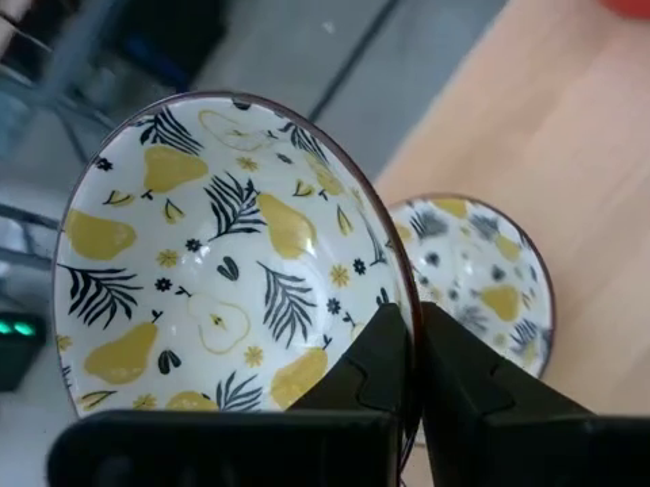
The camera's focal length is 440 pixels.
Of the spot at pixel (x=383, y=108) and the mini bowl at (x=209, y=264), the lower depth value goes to the mini bowl at (x=209, y=264).
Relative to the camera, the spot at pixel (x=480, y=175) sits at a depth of 280 millimeters.
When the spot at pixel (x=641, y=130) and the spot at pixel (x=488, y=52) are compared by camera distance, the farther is the spot at pixel (x=488, y=52).
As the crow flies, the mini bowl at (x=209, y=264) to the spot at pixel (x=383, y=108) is 1431 millimeters.
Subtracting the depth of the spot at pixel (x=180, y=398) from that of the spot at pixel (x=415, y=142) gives 162 millimeters.
